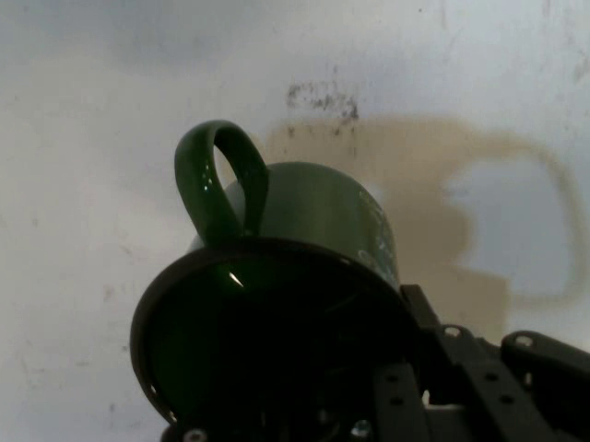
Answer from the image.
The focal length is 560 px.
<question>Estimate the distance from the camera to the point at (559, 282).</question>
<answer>26.8 centimeters</answer>
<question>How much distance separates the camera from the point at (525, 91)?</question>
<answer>25.0 centimeters</answer>
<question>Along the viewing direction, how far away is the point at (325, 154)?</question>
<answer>27.0 centimeters</answer>
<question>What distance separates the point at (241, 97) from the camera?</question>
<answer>27.0 centimeters</answer>
